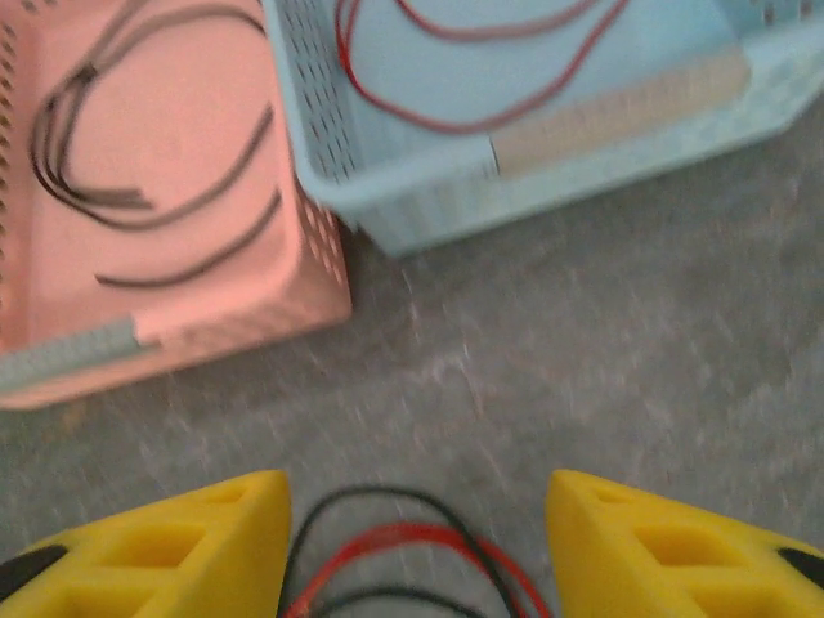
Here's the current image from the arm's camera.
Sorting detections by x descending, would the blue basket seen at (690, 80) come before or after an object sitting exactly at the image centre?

before

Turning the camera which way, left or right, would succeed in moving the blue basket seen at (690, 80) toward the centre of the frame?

right

